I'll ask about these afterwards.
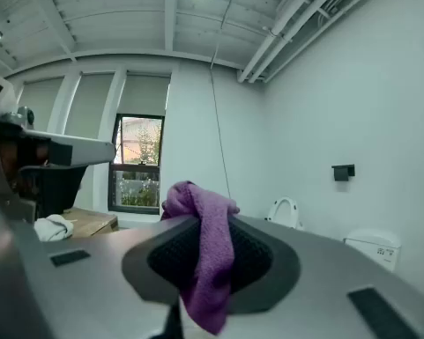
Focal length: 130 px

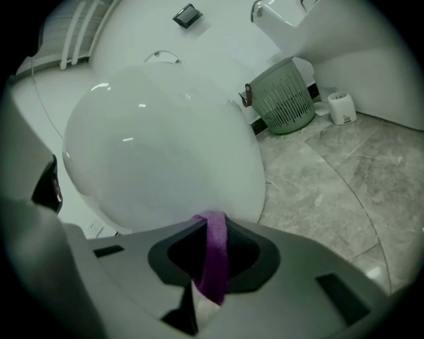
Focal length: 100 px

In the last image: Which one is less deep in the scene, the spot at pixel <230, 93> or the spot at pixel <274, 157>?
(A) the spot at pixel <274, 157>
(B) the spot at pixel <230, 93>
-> (A) the spot at pixel <274, 157>
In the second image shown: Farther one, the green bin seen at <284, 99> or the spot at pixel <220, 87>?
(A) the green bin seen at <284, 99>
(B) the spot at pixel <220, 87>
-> (B) the spot at pixel <220, 87>
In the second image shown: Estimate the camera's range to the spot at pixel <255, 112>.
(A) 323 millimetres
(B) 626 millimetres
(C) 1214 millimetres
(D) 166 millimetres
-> (B) 626 millimetres
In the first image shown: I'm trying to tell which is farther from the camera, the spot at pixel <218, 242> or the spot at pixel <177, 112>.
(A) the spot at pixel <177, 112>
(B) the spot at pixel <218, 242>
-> (A) the spot at pixel <177, 112>
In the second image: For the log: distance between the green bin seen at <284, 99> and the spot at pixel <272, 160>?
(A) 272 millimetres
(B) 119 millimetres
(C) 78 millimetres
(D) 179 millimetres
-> (A) 272 millimetres
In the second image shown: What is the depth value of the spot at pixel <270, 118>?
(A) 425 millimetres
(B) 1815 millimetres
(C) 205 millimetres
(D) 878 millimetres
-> (A) 425 millimetres
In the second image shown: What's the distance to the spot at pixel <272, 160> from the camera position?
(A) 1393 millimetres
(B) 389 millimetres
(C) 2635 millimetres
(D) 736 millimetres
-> (B) 389 millimetres
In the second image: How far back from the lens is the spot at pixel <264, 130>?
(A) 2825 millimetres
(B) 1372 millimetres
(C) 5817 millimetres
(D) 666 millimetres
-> (D) 666 millimetres
